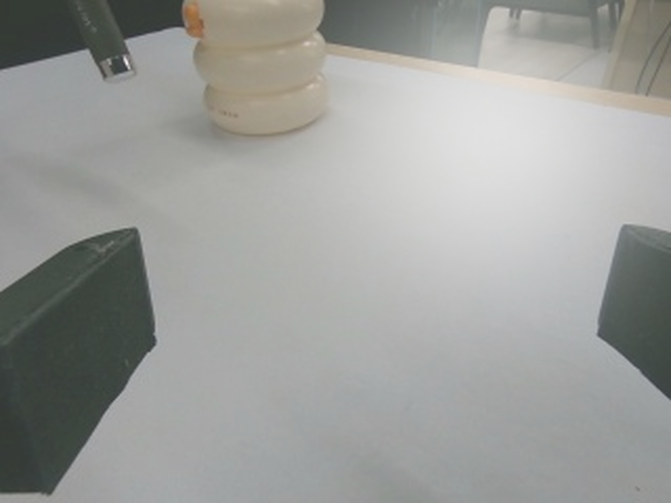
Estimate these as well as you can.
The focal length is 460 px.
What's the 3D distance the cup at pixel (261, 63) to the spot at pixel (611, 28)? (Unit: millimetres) Straight line: 3823 millimetres.
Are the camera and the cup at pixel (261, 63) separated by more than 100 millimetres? Yes
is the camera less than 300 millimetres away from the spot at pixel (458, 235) Yes
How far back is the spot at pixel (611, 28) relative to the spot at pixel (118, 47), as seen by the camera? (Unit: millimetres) By about 2966 millimetres.
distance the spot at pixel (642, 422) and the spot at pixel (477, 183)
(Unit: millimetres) About 167 millimetres.
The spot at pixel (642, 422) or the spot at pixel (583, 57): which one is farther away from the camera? That would be the spot at pixel (583, 57).
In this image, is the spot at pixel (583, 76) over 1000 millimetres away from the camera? Yes
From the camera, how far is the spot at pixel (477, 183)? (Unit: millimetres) Looks like 286 millimetres.
